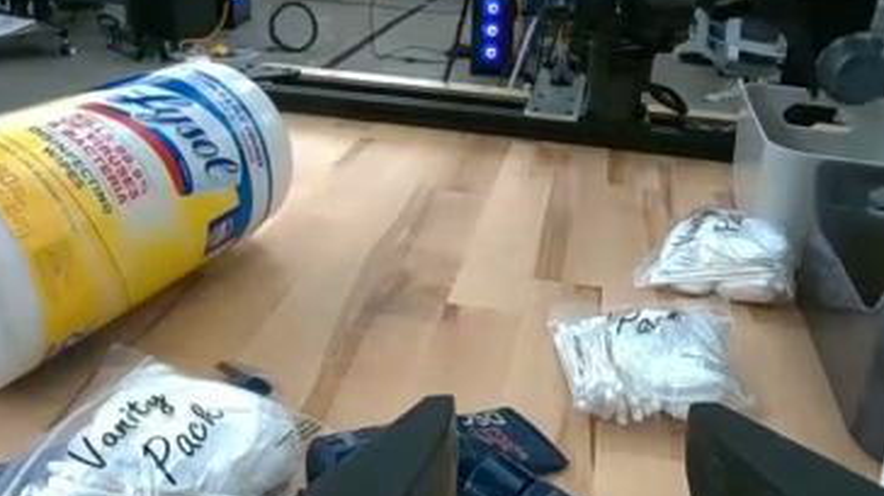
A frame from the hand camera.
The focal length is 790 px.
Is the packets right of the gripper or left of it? Right.
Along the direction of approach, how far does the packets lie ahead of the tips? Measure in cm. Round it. About 24 cm.
